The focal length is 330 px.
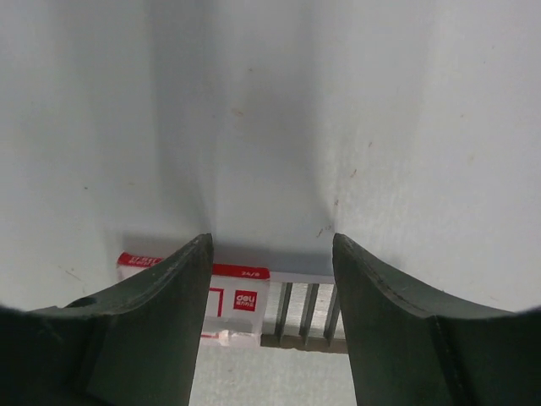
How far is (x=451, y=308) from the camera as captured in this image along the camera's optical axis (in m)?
0.069

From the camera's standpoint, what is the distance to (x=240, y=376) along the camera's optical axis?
0.567 ft

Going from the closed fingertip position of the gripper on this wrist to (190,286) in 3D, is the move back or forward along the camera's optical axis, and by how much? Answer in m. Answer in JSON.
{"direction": "back", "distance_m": 0.039}

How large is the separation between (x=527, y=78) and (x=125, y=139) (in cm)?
17.1

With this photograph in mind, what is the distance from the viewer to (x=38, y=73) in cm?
12.8

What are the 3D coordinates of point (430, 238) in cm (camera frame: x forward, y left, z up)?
(15.7, -7.4, -1.5)

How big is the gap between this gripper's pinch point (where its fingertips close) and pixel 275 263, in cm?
1.2

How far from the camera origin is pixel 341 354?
17.1 centimetres

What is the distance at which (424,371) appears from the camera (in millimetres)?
61

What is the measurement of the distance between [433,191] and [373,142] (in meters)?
0.037

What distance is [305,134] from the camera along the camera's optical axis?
0.460 ft

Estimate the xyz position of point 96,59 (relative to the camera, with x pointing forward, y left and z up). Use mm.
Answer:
(128, 70, 57)

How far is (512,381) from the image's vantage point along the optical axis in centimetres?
4.2

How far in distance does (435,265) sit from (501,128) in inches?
2.71

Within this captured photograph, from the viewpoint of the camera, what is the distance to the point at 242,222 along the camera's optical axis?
14.9 centimetres

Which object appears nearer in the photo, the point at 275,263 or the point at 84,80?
the point at 84,80

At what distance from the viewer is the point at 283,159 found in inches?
5.61

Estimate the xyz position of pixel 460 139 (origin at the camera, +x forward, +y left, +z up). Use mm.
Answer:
(144, -82, 29)

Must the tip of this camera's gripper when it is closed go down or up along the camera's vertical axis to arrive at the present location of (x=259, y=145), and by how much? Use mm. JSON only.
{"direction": "up", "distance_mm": 42}

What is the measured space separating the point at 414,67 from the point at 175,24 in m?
0.097

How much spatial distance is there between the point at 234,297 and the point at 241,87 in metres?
0.091

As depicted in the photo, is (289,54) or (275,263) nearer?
(289,54)

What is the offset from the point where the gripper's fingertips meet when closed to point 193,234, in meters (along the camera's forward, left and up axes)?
(0.001, 0.035, 0.004)

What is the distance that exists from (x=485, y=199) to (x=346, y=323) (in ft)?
0.300

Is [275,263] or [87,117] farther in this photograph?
[275,263]
